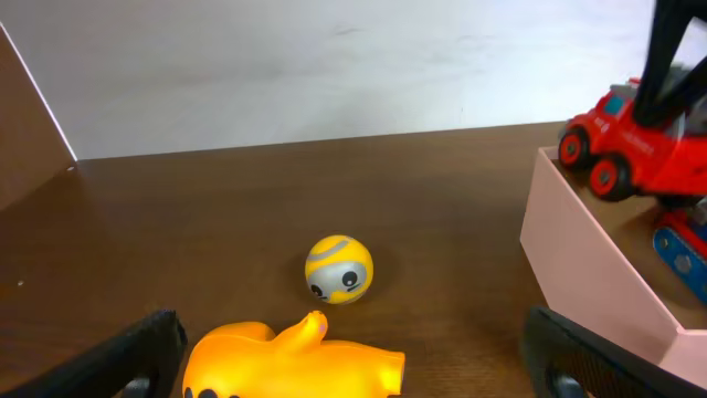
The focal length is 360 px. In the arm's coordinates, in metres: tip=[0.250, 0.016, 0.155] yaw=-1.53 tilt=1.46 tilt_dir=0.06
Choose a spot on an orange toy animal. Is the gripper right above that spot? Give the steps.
Orange toy animal: at (293, 359)
Going straight down, the gripper lands: below the picture
Gap right in the picture ≈ -0.049 m
Gap up in the picture ≈ 0.069 m
Picture right, in the arm's axes = (cos(yaw), sin(yaw)) = (cos(-1.53), sin(-1.53)) = (0.041, -0.999)
Picture up, in the arm's axes = (-sin(yaw), cos(yaw)) = (0.999, 0.041)
Move = gap right × picture right + gap up × picture up = -0.049 × (0.041, -0.999) + 0.069 × (0.999, 0.041) = (0.067, 0.052) m
Target = tip + move = (0.250, 0.016) + (0.067, 0.052) = (0.317, 0.068) m
Distance to move = √(0.067² + 0.052²) = 0.085 m
Lined up (within 0.02 m)? 0.085 ≥ 0.02, so no
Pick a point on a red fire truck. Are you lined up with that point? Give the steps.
Red fire truck: at (624, 138)
Going straight down, the gripper lands: below the picture
Gap right in the picture ≈ 0.176 m
Gap up in the picture ≈ 0.159 m
Picture right, in the arm's axes = (cos(yaw), sin(yaw)) = (cos(-1.53), sin(-1.53)) = (0.041, -0.999)
Picture up, in the arm's axes = (-sin(yaw), cos(yaw)) = (0.999, 0.041)
Move = gap right × picture right + gap up × picture up = 0.176 × (0.041, -0.999) + 0.159 × (0.999, 0.041) = (0.166, -0.169) m
Target = tip + move = (0.250, 0.016) + (0.166, -0.169) = (0.416, -0.153) m
Distance to move = √(0.166² + (-0.169)²) = 0.237 m
Lined up (within 0.02 m)? 0.237 ≥ 0.02, so no
